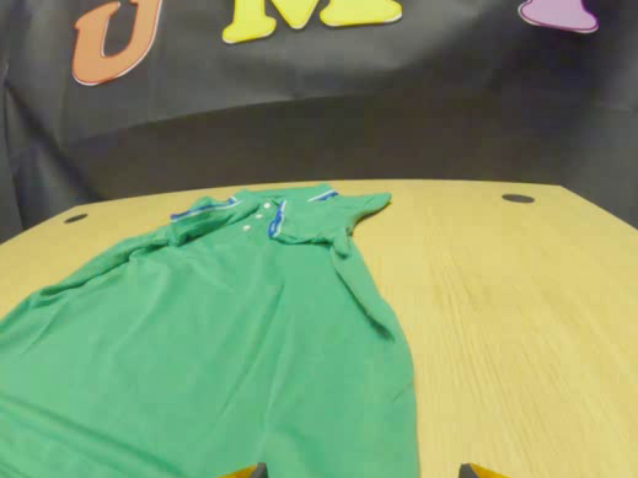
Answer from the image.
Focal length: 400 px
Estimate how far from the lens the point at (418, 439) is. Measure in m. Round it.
approx. 0.16 m
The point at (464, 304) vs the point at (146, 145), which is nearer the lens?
the point at (464, 304)
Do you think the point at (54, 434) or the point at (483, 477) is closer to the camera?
the point at (483, 477)
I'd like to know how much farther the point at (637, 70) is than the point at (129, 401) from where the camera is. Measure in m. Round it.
approx. 0.28 m
